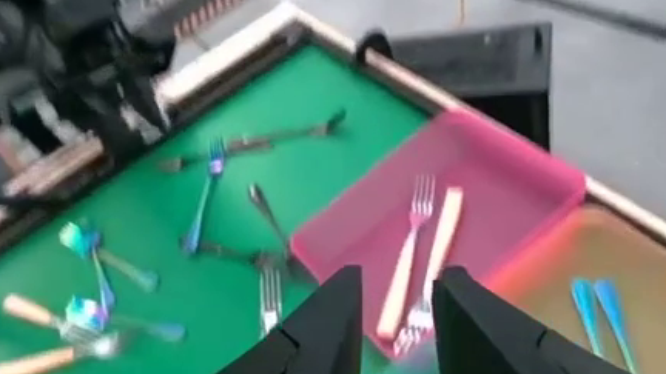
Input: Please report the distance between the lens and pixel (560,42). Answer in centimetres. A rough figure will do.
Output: Roughly 197 centimetres.
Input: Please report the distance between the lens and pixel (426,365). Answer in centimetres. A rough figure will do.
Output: Roughly 45 centimetres.
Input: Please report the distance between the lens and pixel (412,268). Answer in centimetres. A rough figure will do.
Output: Roughly 54 centimetres.
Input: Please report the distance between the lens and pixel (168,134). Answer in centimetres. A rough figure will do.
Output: Roughly 86 centimetres.
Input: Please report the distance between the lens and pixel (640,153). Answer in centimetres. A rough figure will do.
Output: Roughly 151 centimetres.
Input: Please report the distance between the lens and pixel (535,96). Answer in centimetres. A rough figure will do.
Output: Roughly 105 centimetres.
